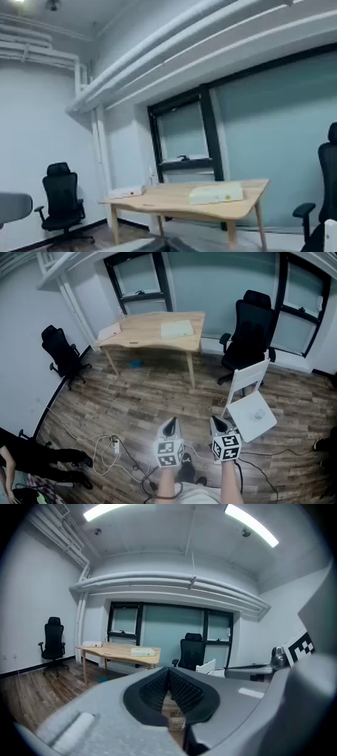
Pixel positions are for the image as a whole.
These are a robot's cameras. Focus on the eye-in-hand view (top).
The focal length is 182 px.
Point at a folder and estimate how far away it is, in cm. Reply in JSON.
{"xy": [215, 193], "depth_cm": 106.2}
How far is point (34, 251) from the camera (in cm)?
208.5
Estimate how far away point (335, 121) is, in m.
1.266
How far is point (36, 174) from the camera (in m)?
2.355
